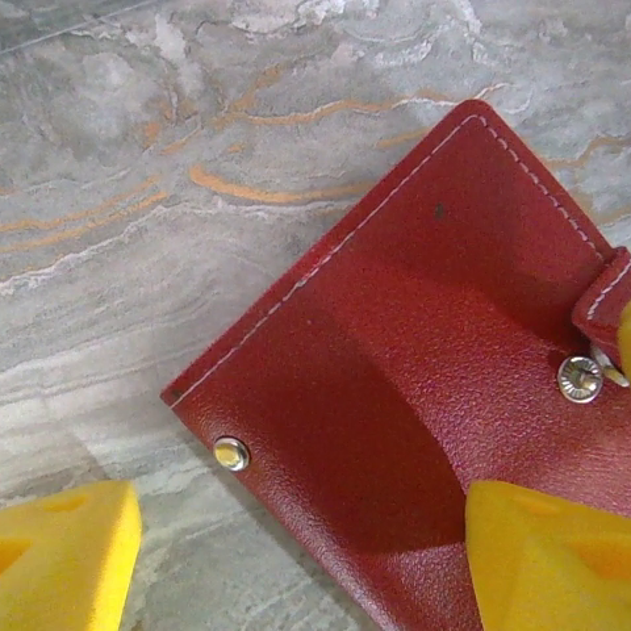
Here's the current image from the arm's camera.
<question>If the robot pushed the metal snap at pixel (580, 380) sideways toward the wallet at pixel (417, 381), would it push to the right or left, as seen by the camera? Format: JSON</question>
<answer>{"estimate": "left"}</answer>
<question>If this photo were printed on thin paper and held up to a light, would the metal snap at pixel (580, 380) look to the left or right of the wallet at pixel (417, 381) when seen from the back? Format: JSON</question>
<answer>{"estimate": "left"}</answer>
